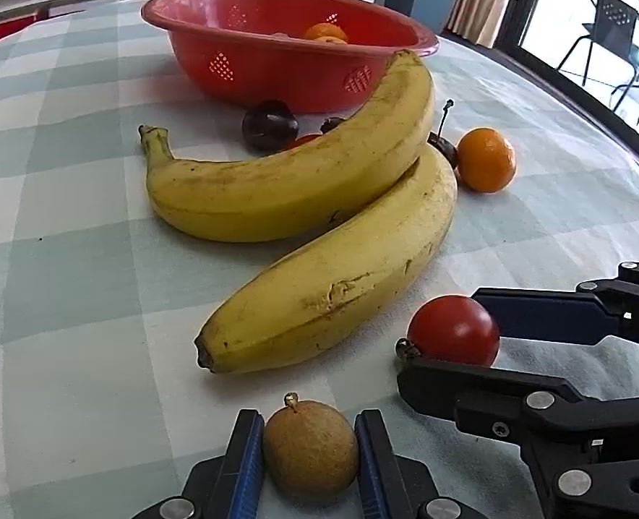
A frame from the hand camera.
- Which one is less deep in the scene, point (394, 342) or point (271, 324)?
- point (271, 324)
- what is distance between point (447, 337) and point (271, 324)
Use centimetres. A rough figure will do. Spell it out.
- six centimetres
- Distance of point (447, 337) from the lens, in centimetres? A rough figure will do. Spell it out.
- fourteen centimetres
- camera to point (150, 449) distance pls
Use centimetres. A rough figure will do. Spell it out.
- eleven centimetres
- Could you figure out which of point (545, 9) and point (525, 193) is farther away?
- point (545, 9)
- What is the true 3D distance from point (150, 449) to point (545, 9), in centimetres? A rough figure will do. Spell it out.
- three hundred six centimetres
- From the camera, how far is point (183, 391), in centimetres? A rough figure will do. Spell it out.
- thirteen centimetres
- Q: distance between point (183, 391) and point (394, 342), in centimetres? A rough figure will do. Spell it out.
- eight centimetres
